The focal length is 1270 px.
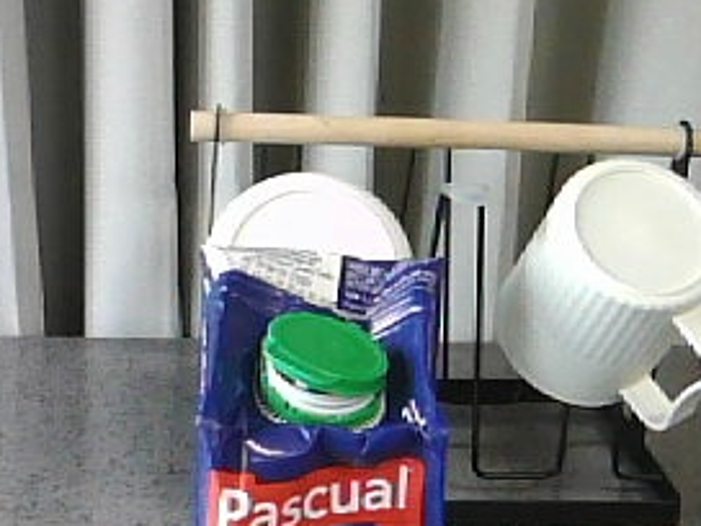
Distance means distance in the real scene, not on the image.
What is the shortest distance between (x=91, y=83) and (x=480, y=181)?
8.93 inches

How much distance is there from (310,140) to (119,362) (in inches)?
8.77

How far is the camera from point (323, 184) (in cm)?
52.1

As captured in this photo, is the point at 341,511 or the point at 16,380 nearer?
the point at 341,511

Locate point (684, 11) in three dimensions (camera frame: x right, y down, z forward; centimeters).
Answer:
(19.1, -14.4, 71.9)

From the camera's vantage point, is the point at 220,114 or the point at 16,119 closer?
the point at 220,114

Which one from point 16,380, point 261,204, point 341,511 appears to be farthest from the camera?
point 16,380

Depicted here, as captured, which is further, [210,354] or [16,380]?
[16,380]

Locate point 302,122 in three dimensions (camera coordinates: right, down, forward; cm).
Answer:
(-2.2, -6.4, 57.9)

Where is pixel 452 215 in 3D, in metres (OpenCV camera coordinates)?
(0.048, -0.023, 0.600)

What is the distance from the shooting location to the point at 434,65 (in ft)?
2.468

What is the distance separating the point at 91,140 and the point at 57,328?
124 millimetres

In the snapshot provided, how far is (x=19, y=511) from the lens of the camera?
584mm

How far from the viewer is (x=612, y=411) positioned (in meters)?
0.685

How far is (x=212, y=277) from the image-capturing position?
1.069ft

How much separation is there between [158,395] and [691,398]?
292 millimetres

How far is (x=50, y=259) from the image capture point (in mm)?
767

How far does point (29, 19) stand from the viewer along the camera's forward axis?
713 mm

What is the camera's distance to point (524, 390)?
70.7 cm

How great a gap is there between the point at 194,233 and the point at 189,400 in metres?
0.112

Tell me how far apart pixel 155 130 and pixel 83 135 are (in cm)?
5.7

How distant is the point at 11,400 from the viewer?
0.684 m

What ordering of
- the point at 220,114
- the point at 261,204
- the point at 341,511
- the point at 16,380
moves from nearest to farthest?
1. the point at 341,511
2. the point at 261,204
3. the point at 220,114
4. the point at 16,380
